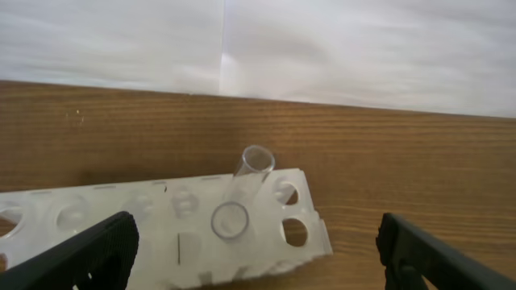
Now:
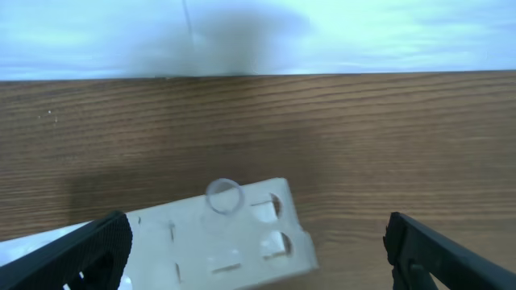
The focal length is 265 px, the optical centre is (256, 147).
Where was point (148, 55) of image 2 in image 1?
[178, 71]
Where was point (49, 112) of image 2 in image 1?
[77, 112]
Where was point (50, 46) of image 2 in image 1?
[94, 53]
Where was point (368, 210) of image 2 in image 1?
[374, 225]
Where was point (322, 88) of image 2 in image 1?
[328, 115]
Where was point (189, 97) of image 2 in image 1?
[209, 111]
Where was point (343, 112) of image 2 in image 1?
[347, 137]
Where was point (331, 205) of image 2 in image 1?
[339, 218]
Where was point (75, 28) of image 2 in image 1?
[122, 39]
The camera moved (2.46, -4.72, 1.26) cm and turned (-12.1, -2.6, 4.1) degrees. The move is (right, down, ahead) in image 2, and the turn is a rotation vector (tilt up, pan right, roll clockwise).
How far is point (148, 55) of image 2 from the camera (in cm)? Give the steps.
In image 1: (178, 71)
Lens distortion: small
Corrected for the turn = (178, 71) rotated by (12.1, 2.6, -4.1) degrees = (177, 13)
Parallax in y = 13 - 55 = -42 px
Pixels from centre = 13 - 147 = -134 px
Depth = (focal length · move down - pixels from centre · move ahead) / parallax = (265 · (-4.72) - (-134) · 1.26) / (-42) = (-1250.8 - (-168.84)) / (-42) = -1081.96 / (-42) = 25.8 cm
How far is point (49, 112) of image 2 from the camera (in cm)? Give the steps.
In image 1: (77, 112)
Lens distortion: small
Corrected for the turn = (77, 112) rotated by (12.1, 2.6, -4.1) degrees = (82, 68)
Parallax in y = 68 - 112 = -44 px
Pixels from centre = 68 - 147 = -79 px
Depth = (focal length · move down - pixels from centre · move ahead) / parallax = (265 · (-4.72) - (-79) · 1.26) / (-44) = (-1250.8 - (-99.54)) / (-44) = -1151.26 / (-44) = 26.2 cm
